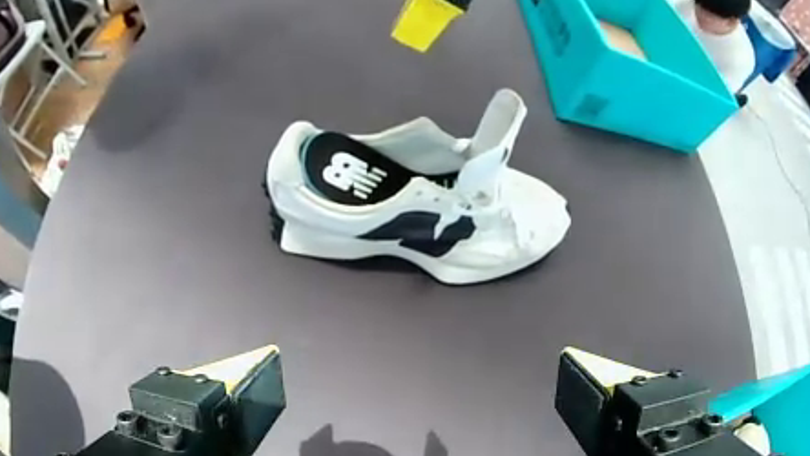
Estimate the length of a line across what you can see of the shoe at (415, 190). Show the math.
Physical size ~ 13.4 cm
Edges: (405, 124), (428, 271)
Size in the image = sqrt((428 - 405)**2 + (271 - 124)**2) = 149 px
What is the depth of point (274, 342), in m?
0.305
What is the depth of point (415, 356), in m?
0.326
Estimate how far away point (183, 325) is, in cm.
28.9
